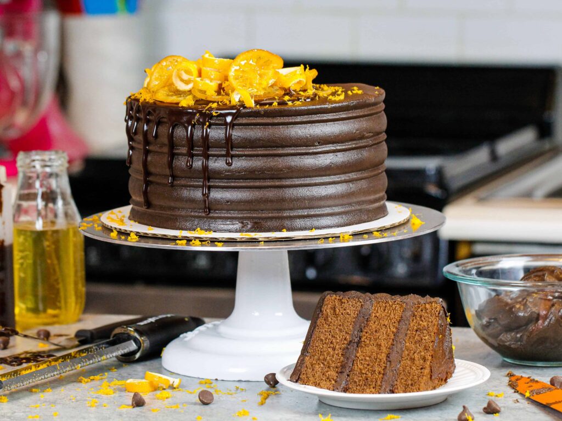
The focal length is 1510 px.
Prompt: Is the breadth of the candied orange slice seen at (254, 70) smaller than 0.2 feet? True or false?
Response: true

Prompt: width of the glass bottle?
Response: 0.2 feet

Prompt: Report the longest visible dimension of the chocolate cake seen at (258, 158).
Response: 0.7 feet

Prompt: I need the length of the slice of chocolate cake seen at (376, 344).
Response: 0.4 feet

